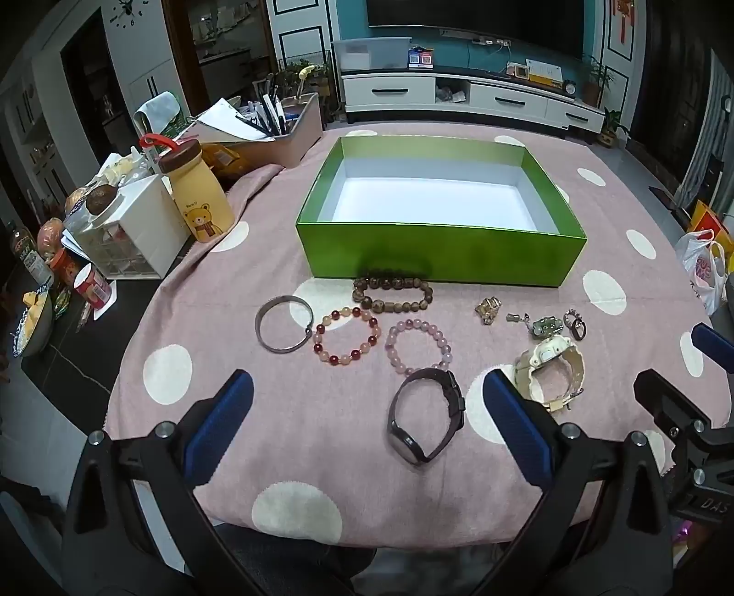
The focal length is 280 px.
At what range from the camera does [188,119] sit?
454mm

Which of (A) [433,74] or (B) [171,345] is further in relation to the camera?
(A) [433,74]

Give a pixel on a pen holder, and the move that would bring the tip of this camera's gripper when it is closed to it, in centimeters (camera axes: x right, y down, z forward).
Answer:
(285, 128), offset (-14.9, -32.9, 30.7)

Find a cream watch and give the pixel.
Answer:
(550,366)

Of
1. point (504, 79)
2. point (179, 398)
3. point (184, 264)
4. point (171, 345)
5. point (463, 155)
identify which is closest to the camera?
point (179, 398)

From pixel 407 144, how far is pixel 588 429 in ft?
1.323

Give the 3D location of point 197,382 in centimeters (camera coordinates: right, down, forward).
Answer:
(-16.5, 9.0, 23.0)

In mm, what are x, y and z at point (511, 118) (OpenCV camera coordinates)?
(1024, -1228, 1538)

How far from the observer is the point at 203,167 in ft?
0.994

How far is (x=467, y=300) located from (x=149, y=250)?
39.7cm

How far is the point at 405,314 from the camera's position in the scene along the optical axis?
0.858 feet

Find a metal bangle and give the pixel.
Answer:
(283, 323)

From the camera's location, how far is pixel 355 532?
0.485ft

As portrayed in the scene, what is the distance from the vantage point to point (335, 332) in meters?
0.256

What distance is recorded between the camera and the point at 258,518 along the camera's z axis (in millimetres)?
154

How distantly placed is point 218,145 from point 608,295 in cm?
58.8

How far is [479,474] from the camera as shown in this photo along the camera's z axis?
0.167 meters

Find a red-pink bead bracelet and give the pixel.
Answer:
(347, 333)

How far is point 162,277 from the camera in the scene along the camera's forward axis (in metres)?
0.323

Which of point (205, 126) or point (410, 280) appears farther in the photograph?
point (205, 126)

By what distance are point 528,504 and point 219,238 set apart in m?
0.457

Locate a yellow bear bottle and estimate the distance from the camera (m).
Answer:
(199, 195), 0.307 m

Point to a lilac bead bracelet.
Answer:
(417, 344)
